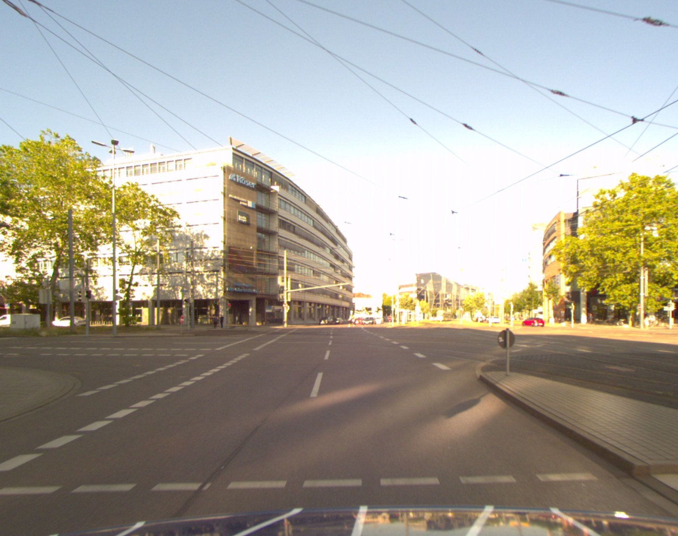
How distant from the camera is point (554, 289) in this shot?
57.1 meters

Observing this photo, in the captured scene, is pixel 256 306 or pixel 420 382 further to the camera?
pixel 256 306

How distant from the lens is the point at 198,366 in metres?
12.5

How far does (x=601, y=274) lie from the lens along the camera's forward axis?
167ft

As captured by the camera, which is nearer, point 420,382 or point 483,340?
point 420,382

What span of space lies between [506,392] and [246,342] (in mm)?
17949

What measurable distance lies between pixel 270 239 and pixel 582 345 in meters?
49.8

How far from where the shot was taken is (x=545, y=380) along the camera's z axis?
8.34m

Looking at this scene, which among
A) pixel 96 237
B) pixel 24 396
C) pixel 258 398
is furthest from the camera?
pixel 96 237

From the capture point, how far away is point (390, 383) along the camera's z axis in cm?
850

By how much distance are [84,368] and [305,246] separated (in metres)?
58.2

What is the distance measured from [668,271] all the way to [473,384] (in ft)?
173

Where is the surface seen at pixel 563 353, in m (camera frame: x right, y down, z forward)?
(9.17, 3.46, 14.18)

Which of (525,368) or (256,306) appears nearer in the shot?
(525,368)

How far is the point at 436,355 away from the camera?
1385 cm

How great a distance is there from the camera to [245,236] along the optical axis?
54260 millimetres

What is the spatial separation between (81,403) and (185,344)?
1397 centimetres

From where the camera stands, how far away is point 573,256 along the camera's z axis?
180 ft

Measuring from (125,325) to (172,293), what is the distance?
15956mm

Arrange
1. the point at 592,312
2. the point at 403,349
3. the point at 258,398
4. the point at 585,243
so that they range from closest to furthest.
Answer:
the point at 258,398, the point at 403,349, the point at 585,243, the point at 592,312

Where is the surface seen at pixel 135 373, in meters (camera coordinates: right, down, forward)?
(-6.16, 3.25, 11.40)

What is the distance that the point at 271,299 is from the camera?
2423 inches

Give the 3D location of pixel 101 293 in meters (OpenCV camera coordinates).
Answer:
(-35.60, 4.28, 58.79)
